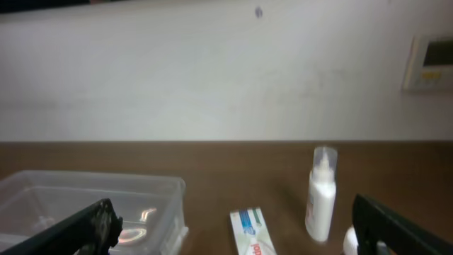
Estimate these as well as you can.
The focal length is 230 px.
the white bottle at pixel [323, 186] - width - 34 mm
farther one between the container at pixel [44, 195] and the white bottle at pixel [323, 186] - The container
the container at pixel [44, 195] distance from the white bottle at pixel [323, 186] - 473 mm
